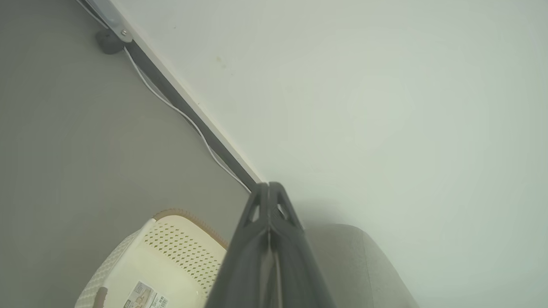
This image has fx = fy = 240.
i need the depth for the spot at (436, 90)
54.7 centimeters.
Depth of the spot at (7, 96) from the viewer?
38.7 centimeters.
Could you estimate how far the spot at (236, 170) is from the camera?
82.9 centimeters.
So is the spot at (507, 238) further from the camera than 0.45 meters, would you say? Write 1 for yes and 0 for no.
1
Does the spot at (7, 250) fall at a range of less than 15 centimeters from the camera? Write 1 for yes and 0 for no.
0
